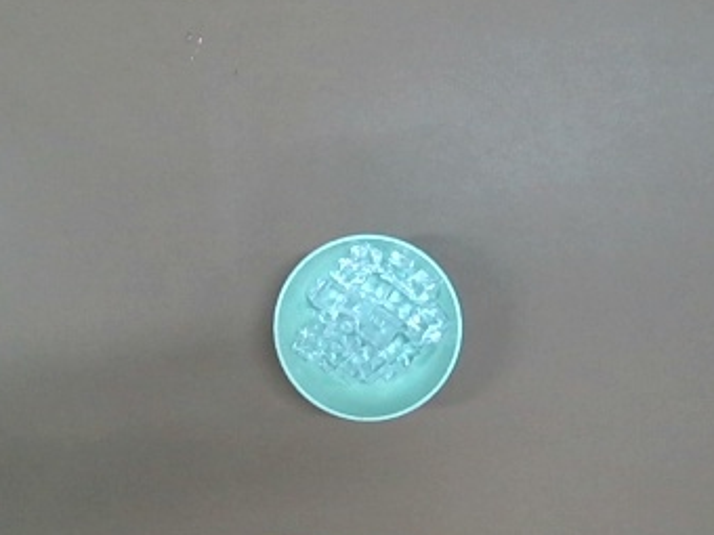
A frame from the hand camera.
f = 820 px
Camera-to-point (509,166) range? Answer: 61.5 cm, roughly.
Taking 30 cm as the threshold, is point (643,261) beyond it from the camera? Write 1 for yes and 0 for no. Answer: 1
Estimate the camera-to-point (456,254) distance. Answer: That's 62.2 cm.
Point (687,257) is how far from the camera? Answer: It's 61.1 cm away.
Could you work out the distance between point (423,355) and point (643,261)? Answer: Roughly 18.6 cm.
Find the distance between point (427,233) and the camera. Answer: The depth is 62.3 cm.
